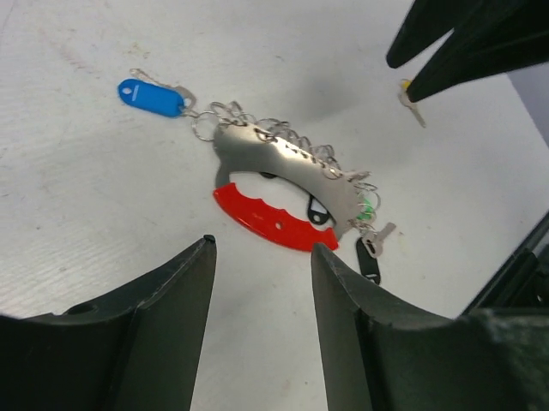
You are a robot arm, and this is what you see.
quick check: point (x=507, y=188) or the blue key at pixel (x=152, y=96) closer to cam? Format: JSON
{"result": "blue key at pixel (x=152, y=96)"}
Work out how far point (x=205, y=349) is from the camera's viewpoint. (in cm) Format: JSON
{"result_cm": 22.7}
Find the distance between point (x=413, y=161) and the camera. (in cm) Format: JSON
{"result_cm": 38.6}
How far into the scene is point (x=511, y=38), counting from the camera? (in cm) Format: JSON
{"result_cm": 17.2}
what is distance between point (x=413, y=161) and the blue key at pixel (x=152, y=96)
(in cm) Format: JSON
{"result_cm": 28.7}
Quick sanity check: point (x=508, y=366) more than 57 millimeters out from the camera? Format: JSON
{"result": false}
